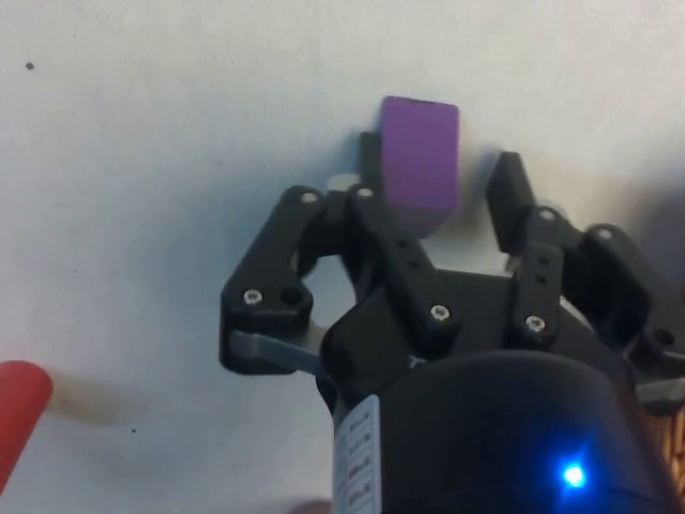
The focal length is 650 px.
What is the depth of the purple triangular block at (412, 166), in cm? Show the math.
Actual size: about 2.7 cm
Edge pixels: (381, 166), (457, 166)
Size in pixels = 457 - 381 = 76 px
Depth = focal length * actual size / size in pixels = 650 * 2.7 / 76 = 23.1 cm
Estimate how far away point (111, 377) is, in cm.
31.3
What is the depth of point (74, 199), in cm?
26.2
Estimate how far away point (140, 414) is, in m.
0.327
